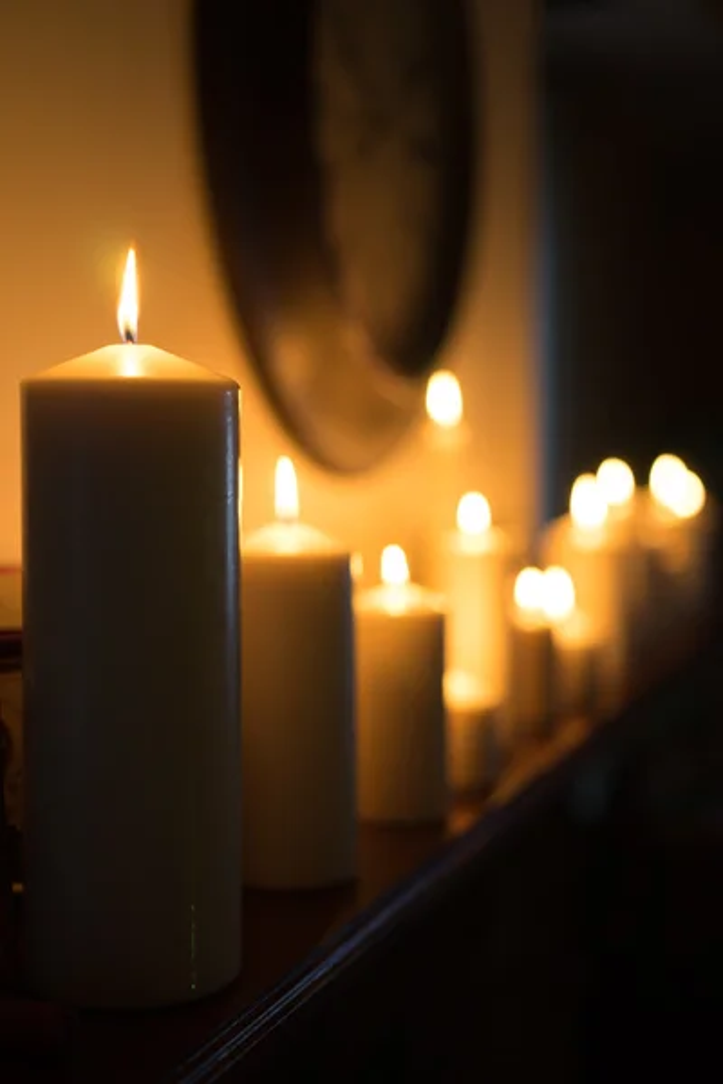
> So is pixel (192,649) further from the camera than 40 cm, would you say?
yep
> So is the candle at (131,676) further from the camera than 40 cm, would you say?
yep
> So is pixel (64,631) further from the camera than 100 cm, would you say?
nope
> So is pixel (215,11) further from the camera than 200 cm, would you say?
nope
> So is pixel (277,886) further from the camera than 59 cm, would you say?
yep
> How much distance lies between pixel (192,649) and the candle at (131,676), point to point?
My estimate is 2.3 cm.
